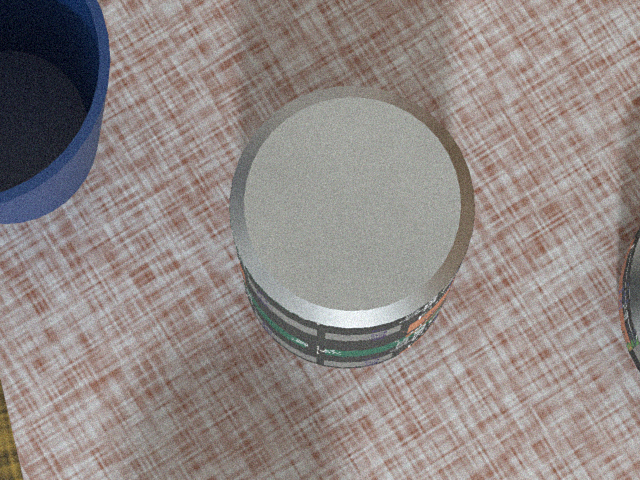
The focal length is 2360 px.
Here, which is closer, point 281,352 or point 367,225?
point 367,225

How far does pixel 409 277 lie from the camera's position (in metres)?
0.627

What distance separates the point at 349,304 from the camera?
62.6 centimetres

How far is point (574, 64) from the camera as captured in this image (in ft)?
2.497

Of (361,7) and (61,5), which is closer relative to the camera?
(61,5)

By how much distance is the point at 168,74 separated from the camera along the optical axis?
0.760m

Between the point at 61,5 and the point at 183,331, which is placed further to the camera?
the point at 183,331

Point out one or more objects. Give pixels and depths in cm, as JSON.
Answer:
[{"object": "can", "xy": [350, 224], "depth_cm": 63.0}]

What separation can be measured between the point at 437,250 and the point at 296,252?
1.48 inches

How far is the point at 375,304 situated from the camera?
626 mm

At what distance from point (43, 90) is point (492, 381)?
17.0cm

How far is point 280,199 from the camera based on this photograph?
0.631 meters

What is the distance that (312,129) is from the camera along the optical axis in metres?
0.633

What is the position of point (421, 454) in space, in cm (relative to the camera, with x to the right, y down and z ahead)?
(3.2, 6.7, 74.2)

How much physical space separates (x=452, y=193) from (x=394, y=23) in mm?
144

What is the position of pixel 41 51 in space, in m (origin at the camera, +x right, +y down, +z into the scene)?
(-0.088, -0.060, 0.750)

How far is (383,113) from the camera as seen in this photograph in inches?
24.96

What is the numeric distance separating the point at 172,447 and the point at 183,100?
11.1 centimetres
